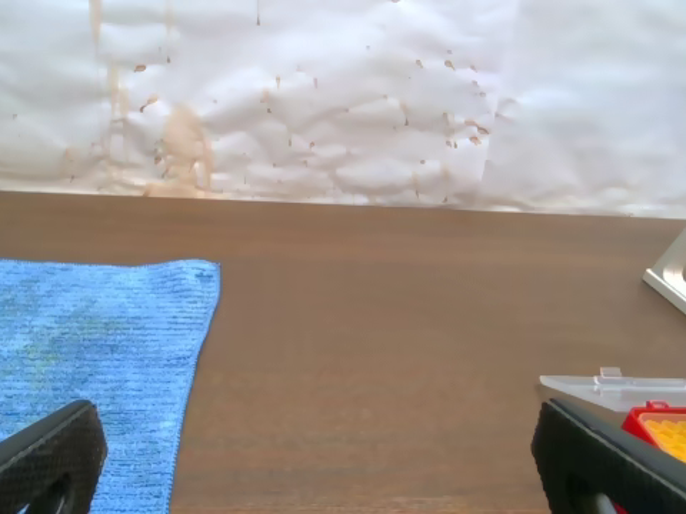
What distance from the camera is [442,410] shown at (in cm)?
33.3

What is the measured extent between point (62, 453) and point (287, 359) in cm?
28.2

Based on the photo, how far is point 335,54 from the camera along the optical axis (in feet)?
1.81

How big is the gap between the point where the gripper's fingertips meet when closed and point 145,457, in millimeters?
221

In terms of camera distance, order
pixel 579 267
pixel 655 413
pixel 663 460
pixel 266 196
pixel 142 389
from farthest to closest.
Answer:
pixel 266 196, pixel 579 267, pixel 142 389, pixel 655 413, pixel 663 460

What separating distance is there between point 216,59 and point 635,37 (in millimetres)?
505

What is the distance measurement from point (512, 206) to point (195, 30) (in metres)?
0.47

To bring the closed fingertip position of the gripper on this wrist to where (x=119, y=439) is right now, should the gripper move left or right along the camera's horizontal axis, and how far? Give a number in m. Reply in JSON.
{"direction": "left", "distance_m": 0.132}

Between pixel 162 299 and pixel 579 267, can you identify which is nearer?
pixel 162 299

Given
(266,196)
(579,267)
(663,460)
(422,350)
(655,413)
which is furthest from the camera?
(266,196)

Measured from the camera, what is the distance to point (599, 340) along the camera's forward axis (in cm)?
42.3

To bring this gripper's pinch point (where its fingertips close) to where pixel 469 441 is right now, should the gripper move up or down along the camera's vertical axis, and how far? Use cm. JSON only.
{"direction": "down", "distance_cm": 8.6}

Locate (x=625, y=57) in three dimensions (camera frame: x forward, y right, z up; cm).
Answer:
(59.5, 34.6, 24.5)

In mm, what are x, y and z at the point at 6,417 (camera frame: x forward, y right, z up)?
(279, -216, -103)

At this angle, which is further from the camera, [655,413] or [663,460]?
[655,413]

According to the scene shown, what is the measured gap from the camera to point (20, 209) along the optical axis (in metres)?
0.53

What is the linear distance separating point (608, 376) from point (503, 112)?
357mm

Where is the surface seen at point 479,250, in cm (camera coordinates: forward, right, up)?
(55.1, 15.7, 0.7)

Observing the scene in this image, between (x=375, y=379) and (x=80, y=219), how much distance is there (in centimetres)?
40.0

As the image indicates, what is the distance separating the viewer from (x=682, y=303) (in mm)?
477

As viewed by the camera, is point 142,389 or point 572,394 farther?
point 572,394

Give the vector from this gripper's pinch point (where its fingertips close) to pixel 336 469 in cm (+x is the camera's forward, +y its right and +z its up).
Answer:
(18.6, 0.3, -9.3)

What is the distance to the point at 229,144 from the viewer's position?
23.04 inches

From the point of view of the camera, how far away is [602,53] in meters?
0.59

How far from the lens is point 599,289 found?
50.1cm

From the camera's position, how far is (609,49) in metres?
0.59

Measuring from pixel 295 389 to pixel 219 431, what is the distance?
0.06 m
